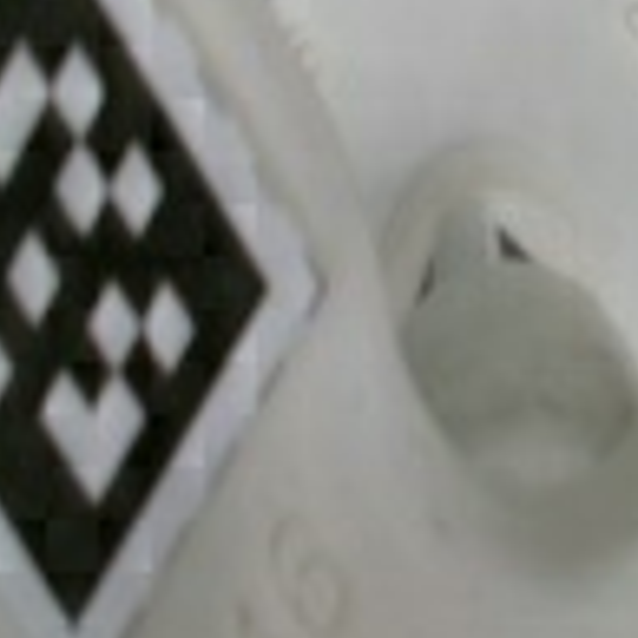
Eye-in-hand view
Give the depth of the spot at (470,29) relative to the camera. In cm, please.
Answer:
17.3 cm
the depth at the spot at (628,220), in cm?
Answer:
17.3 cm
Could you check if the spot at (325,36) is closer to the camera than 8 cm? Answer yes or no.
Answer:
no
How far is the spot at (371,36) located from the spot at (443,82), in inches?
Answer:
0.5 in
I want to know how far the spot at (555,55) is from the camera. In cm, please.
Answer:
17.2 cm
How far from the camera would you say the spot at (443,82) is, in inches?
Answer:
6.9 in
